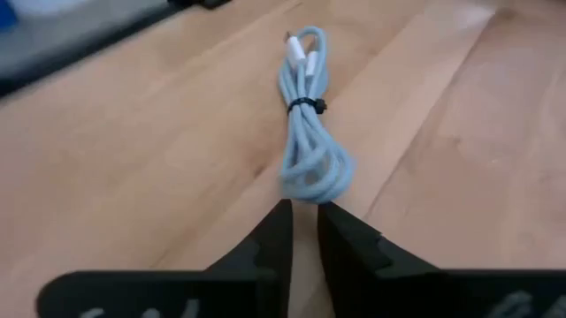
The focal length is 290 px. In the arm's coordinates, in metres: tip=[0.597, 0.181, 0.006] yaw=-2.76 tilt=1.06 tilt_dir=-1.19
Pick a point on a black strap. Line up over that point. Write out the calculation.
Black strap: pixel (317, 102)
Where the gripper would land: (306, 213)
Offset right in the image ≈ 0.008 m
Offset up in the image ≈ 0.057 m
Image right, in the arm's axes = (cos(yaw), sin(yaw)) = (cos(-2.76), sin(-2.76)) = (-0.928, -0.372)
Image up, in the arm's axes = (-sin(yaw), cos(yaw)) = (0.372, -0.928)
Move = offset right * image right + offset up * image up = 0.008 * (-0.928, -0.372) + 0.057 * (0.372, -0.928) = (0.014, -0.056) m
New position = tip + move = (0.597, 0.181) + (0.014, -0.056) = (0.611, 0.125) m
Length of the move = sqrt(0.014^2 + (-0.056)^2) = 0.058 m
Lined up before moving (within 0.02 m)? 0.058 >= 0.02, so no
